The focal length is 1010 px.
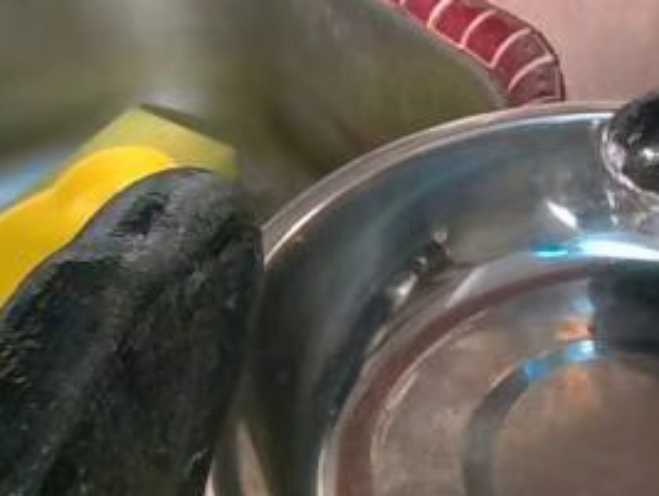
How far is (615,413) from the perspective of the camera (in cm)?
18.8

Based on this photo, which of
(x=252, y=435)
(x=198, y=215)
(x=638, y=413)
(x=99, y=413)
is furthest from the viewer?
(x=638, y=413)

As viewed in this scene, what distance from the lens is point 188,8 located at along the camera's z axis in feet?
1.61

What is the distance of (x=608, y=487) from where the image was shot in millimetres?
176

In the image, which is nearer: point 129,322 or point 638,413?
point 129,322

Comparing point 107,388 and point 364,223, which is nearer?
point 107,388

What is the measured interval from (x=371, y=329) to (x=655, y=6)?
0.18m

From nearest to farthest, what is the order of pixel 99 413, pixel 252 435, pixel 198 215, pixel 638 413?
1. pixel 99 413
2. pixel 198 215
3. pixel 252 435
4. pixel 638 413

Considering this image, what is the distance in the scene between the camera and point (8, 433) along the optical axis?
0.216 ft

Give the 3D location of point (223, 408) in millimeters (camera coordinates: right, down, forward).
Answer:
(-9, 15, 97)

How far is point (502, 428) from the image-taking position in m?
0.19

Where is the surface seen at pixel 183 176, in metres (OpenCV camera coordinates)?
(-0.014, -0.007, 0.100)

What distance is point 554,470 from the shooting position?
0.594ft

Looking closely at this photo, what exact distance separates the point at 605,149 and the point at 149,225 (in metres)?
0.14

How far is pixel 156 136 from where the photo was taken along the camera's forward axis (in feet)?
1.62

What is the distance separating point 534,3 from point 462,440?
0.598 ft

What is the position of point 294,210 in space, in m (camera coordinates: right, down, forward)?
(-0.006, -0.007, 0.191)

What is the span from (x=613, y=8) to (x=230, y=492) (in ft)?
0.73

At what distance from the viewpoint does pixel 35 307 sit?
0.248 feet

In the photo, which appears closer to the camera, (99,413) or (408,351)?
(99,413)

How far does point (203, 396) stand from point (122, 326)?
18mm

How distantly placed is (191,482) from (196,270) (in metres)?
0.02

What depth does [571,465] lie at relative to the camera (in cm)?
18.1
